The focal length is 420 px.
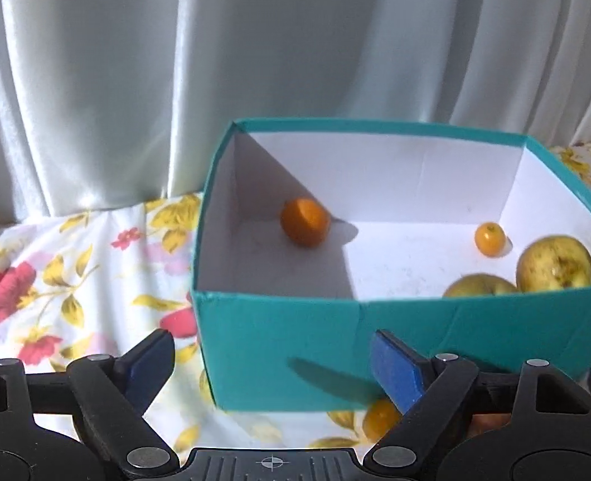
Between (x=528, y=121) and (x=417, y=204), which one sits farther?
(x=528, y=121)

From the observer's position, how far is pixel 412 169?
0.38 metres

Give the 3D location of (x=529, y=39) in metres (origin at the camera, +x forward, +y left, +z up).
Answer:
(0.438, -0.312, 0.259)

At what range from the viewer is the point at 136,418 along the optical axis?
0.07 meters

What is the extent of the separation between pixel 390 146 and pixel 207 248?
199 millimetres

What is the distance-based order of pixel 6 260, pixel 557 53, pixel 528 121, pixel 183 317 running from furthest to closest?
pixel 528 121 > pixel 557 53 > pixel 6 260 > pixel 183 317

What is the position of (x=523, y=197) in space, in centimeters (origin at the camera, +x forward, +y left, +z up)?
(36.9, -22.7, 4.2)

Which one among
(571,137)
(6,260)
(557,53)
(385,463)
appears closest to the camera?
(385,463)

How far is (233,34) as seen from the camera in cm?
34.1

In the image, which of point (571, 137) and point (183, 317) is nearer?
point (183, 317)

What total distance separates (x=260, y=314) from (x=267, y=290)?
0.480ft

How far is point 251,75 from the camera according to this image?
37.9 cm

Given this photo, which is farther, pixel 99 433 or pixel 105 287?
pixel 105 287

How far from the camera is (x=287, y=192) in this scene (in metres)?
0.39

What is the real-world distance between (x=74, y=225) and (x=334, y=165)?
0.892 ft

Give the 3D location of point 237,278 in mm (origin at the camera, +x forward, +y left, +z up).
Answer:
(343, 48, -32)

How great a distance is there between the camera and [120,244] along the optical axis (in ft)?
1.22

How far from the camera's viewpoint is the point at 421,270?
359 mm

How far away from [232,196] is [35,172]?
0.22 meters

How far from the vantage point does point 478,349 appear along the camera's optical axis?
213 millimetres

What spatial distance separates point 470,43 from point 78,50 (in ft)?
1.41

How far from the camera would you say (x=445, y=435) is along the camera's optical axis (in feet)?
0.23

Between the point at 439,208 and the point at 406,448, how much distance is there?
368 millimetres
